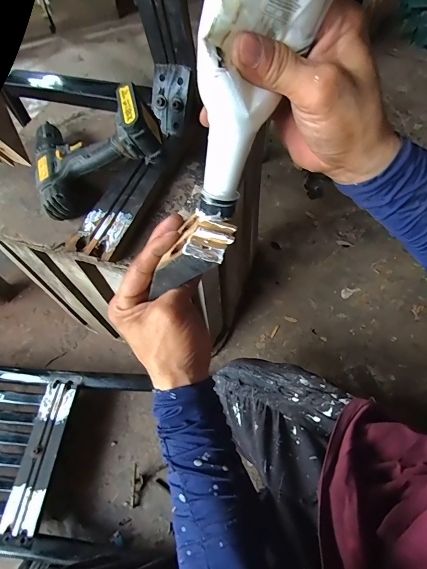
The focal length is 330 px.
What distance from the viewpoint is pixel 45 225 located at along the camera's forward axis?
50.4 cm

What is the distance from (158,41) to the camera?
1.620ft

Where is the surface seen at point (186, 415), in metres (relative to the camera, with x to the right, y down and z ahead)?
(-0.022, 0.108, 0.269)

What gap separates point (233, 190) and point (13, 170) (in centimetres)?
50.7

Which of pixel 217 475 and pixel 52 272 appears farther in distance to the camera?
pixel 52 272

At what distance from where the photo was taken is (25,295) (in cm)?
97.0

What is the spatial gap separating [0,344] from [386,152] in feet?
3.301

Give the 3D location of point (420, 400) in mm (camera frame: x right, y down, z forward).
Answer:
(478, 269, 751)

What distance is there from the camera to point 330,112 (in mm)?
203

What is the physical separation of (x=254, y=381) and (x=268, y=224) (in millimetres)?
598

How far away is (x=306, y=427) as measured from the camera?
487 mm

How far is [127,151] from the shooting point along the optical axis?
1.525 ft

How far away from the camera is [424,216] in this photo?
26.5cm

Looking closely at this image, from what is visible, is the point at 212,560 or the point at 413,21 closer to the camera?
the point at 212,560

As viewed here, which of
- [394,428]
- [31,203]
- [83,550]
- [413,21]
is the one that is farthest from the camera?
[413,21]

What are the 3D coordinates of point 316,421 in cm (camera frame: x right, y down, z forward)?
(15.5, 20.8, 49.2)

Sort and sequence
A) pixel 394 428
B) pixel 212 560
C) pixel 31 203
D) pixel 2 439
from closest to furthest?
1. pixel 212 560
2. pixel 394 428
3. pixel 31 203
4. pixel 2 439

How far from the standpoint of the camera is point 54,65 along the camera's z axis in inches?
70.30

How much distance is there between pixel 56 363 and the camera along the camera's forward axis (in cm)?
85.1

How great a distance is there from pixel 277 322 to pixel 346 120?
706mm

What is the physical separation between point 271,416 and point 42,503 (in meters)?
0.490

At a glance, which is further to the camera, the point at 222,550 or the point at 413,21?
the point at 413,21

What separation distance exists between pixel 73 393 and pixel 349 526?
60.3 cm
